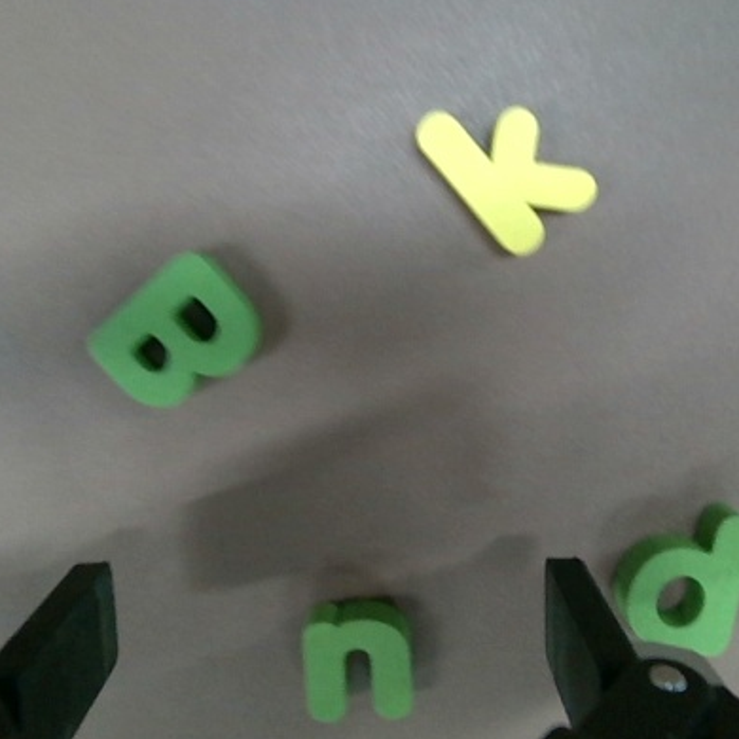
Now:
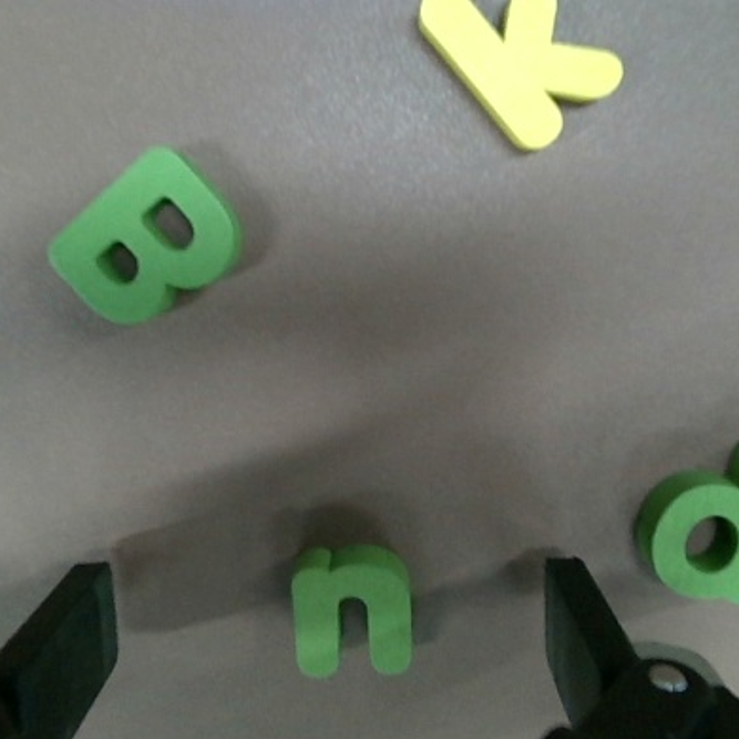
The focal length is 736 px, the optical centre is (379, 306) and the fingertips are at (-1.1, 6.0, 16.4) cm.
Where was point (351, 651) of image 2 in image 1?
[356, 698]
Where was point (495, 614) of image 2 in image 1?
[488, 664]
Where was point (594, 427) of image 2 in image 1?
[574, 494]
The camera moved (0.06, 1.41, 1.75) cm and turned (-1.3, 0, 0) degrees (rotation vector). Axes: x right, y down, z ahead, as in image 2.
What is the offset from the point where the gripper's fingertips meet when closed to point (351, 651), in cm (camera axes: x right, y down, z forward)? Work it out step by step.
In image 1: (356, 698)
Lens distortion: small, but the point shifts too little to triangulate reliably
Depth by eye ≈ 15.1 cm
Right of the camera = (x − centre x) × depth / focal length = (351 − 379) × 15.1 / 736 = -0.6 cm
Down from the camera = (y − centre y) × depth / focal length = (651 − 306) × 15.1 / 736 = 7.1 cm
From the fingertips = (right, down, depth) − fingertips = (-0.6, 7.1, 15.1) − (-1.1, 6.0, 16.4) = (0.5, 1.1, -1.3) cm
Would closing now pinch that exact spot? maybe
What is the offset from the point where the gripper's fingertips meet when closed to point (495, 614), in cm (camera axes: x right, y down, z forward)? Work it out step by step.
In image 1: (488, 664)
Lens distortion: small
Without the rotation = (488, 664) rotated by (1.3, 0, 0) degrees = (487, 644)
Parallax in y = 644 − 614 = 30 px
Pixels from centre = 644 − 306 = 338 px
Depth = (focal length × move down − pixels from centre × move ahead) / parallax = (736 × 1.41 − 338 × 1.75) / 30 = (1037.76 − 591.5) / 30 = 446.26 / 30 = 14.9 cm
Right of the camera = (x − centre x) × depth / focal length = (495 − 379) × 14.9 / 736 = 2.3 cm
Down from the camera = (y − centre y) × depth / focal length = (614 − 306) × 14.9 / 736 = 6.2 cm
From the fingertips = (right, down, depth) − fingertips = (2.3, 6.2, 14.9) − (-1.1, 6.0, 16.4) = (3.4, 0.2, -1.5) cm
Would closing now pinch that exact spot? maybe
